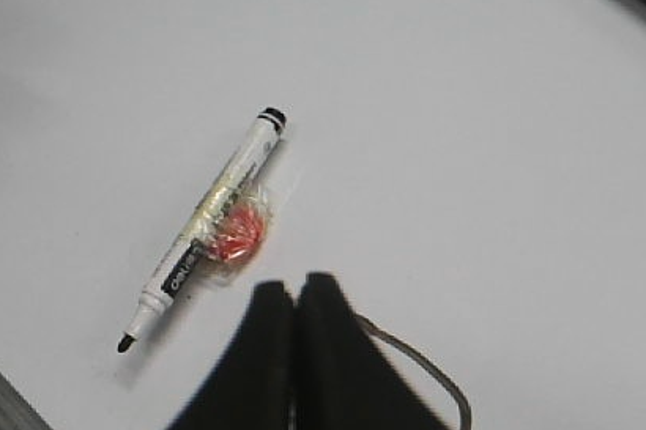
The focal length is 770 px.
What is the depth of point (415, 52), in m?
0.415
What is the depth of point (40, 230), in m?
0.436
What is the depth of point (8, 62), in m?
0.562
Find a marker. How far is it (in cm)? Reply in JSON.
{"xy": [158, 295], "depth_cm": 34.7}
